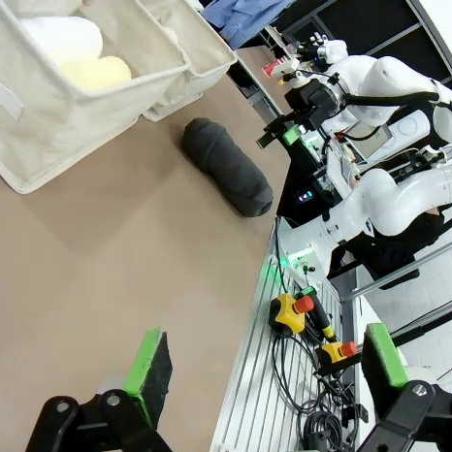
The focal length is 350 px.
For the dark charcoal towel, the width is 6.9 cm.
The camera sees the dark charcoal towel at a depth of 58.2 cm.
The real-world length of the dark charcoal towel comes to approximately 21.3 cm.
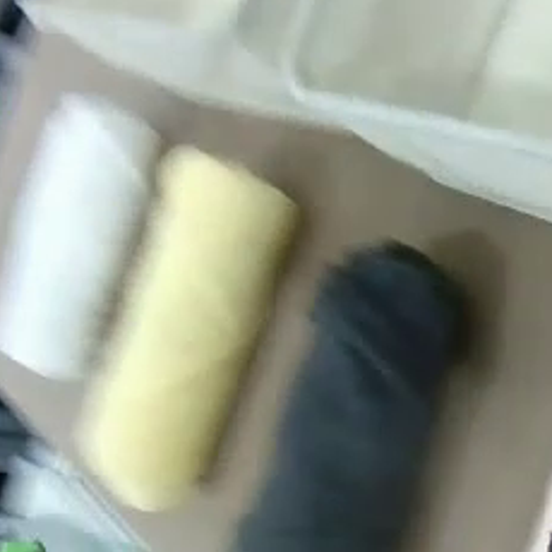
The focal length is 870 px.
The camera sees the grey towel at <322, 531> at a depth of 42.5 cm.
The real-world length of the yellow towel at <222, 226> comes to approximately 22.7 cm.
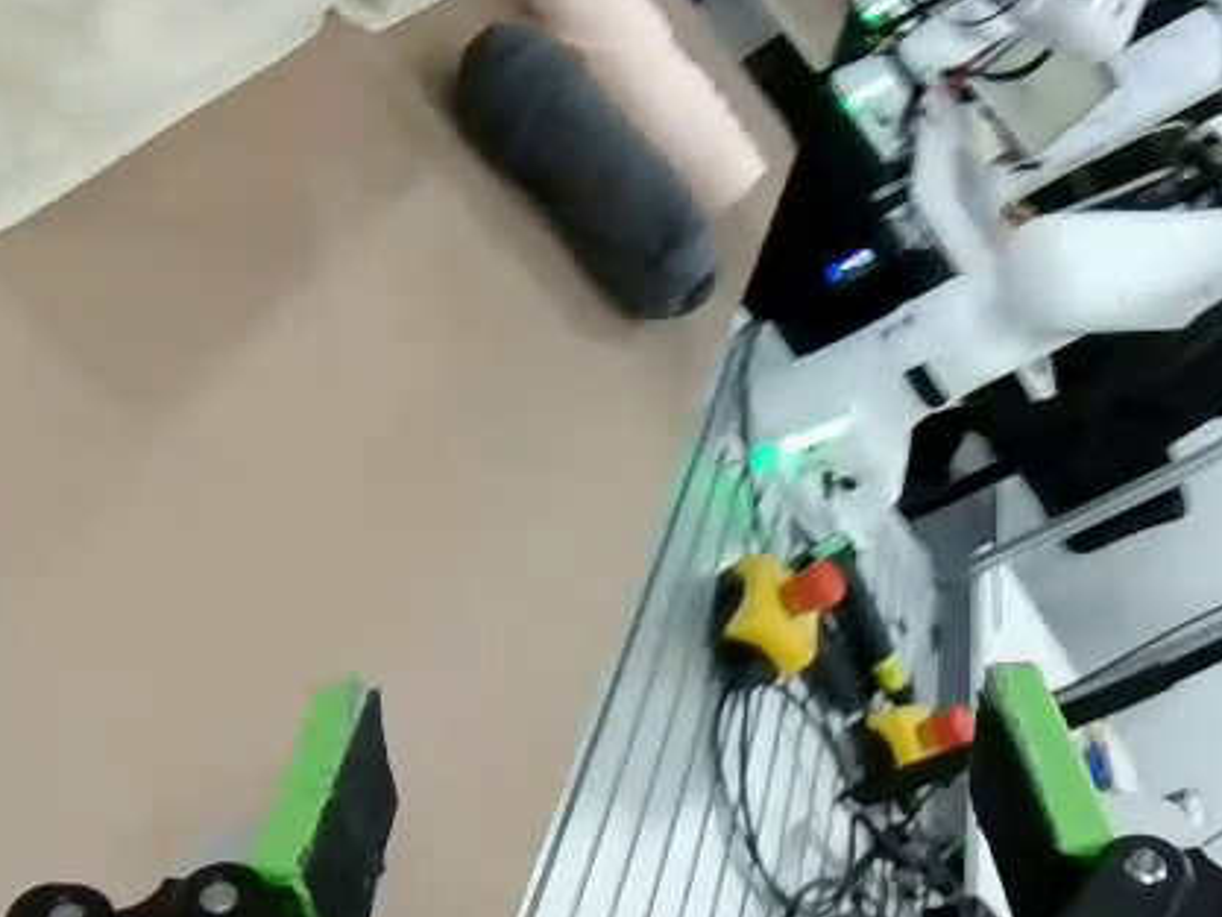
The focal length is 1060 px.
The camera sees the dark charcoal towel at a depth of 59.8 cm.
